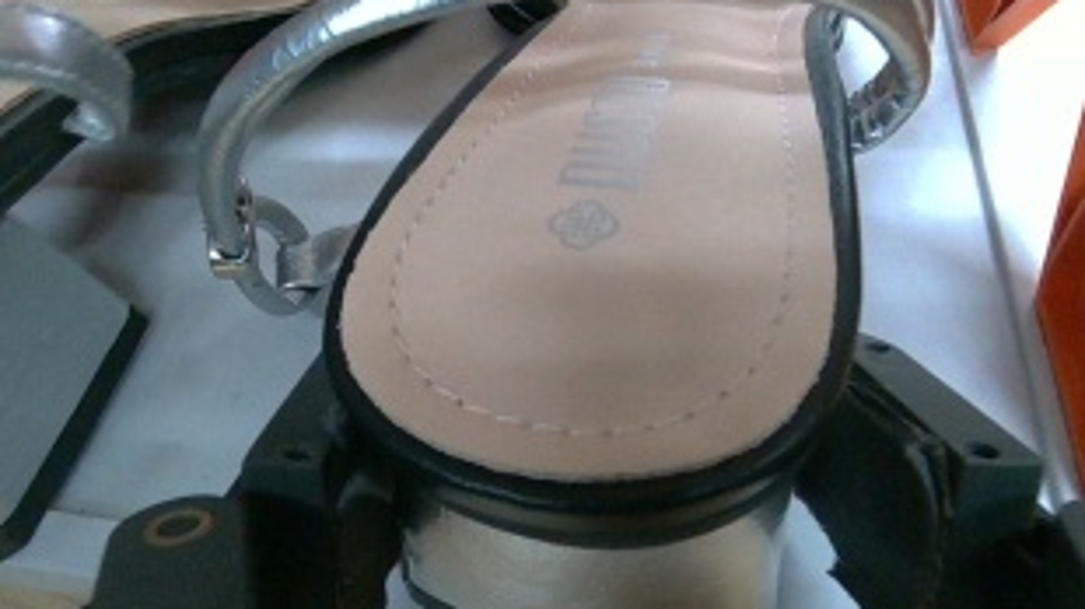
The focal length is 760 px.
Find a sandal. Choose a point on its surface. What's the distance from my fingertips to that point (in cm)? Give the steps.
Where the fingertips would meet: at (597, 382), depth ≈ 11.2 cm
Sandal: at (593, 302), depth ≈ 7.3 cm
Forward = object depth - fingertip depth = 7.3 - 11.2 = -3.9 cm
Right of the fingertips ≈ -0.3 cm
Down from the fingertips ≈ -1.0 cm
Straight-line distance = sqrt(forward^2 + right^2 + down^2) = sqrt((-3.9)^2 + (-0.3)^2 + (-1.0)^2) = 4.0 cm
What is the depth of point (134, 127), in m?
0.18
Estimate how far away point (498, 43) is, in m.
0.19
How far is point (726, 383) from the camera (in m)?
0.07
